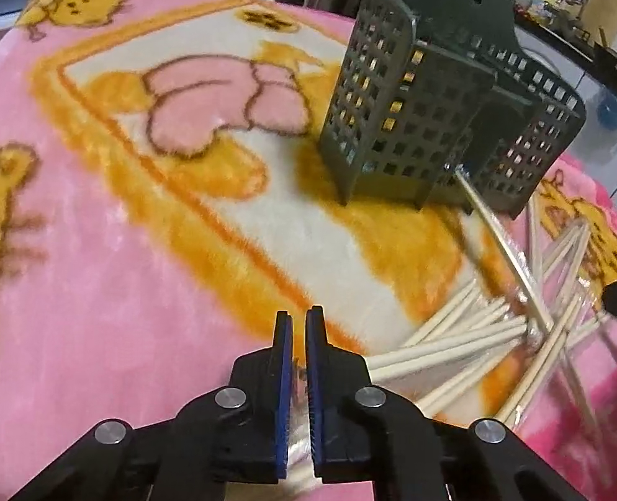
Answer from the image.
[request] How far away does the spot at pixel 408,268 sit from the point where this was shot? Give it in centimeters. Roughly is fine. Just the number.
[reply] 21
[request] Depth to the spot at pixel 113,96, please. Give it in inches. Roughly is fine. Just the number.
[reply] 9
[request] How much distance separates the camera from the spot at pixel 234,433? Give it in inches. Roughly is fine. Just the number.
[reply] 3
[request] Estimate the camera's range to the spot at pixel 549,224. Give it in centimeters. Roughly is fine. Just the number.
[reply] 31
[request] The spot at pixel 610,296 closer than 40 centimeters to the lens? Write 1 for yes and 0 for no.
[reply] 1
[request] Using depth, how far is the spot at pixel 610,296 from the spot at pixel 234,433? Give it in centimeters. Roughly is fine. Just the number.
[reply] 21
